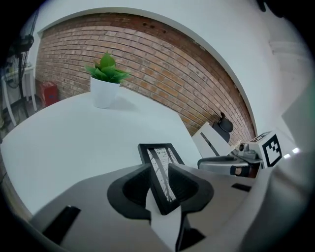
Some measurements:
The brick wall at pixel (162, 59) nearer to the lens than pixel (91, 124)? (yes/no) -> no
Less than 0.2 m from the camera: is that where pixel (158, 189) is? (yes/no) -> yes
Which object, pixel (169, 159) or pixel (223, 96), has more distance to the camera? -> Pixel (223, 96) is more distant.
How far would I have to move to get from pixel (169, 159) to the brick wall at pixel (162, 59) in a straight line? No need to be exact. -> Best guess: 0.74 m.
